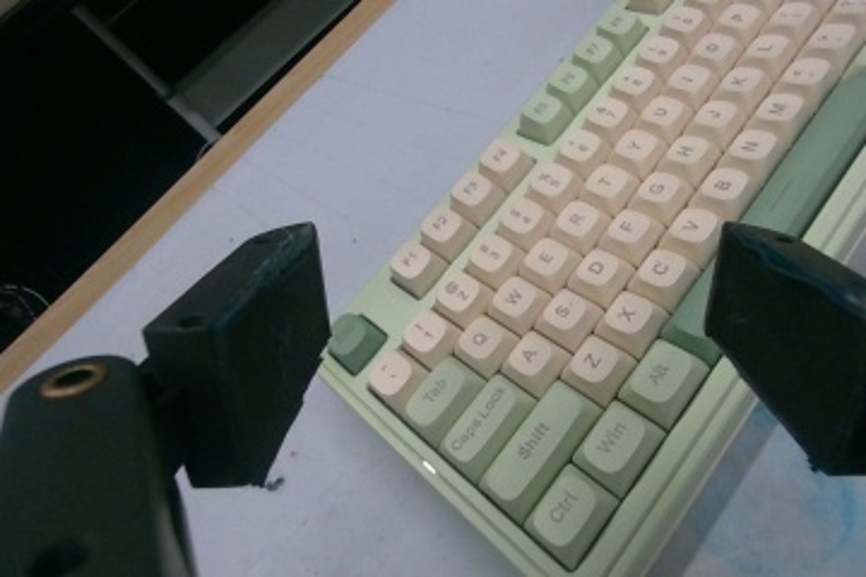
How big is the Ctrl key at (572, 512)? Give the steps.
Real span ~ 2.0 cm
Edges: (549, 546), (593, 483)
Apparent span = sqrt((593 - 549)**2 + (546 - 483)**2) = 77 px
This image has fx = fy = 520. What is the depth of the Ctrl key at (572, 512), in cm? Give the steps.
Distance = focal length * real span / apparent span = 520 * 2.0 / 77 = 13.5 cm
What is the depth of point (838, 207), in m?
0.165
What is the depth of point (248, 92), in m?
1.528
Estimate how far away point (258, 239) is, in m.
0.095
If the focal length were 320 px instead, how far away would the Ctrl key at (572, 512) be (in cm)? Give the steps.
Distance = focal length * real span / apparent span = 320 * 2.0 / 77 = 8.3 cm
